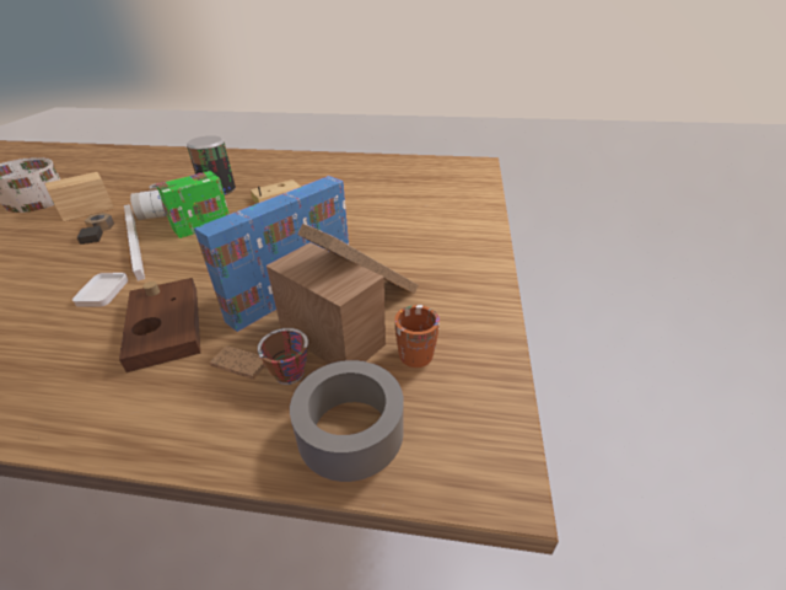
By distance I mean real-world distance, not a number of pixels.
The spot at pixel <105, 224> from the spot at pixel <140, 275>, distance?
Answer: Around 21.9 cm
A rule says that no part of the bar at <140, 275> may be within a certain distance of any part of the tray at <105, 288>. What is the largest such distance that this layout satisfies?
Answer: Around 1.3 cm
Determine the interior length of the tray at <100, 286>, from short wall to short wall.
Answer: Around 6.8 cm
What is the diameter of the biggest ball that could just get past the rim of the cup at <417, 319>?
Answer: Around 4.4 cm
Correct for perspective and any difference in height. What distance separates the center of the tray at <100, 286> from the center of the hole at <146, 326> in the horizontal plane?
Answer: Around 16.4 cm
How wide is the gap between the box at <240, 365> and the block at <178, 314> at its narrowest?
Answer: Around 2.7 cm
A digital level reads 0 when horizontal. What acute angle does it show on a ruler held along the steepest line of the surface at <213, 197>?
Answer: Around 90°
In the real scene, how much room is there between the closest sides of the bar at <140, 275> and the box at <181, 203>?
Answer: Around 5.9 cm
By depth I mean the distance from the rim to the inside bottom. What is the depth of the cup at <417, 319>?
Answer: Around 5.5 cm
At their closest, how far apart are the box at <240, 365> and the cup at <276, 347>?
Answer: Around 1.4 cm
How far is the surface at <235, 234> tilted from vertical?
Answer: Around 1°
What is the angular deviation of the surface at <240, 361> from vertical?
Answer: Around 90°
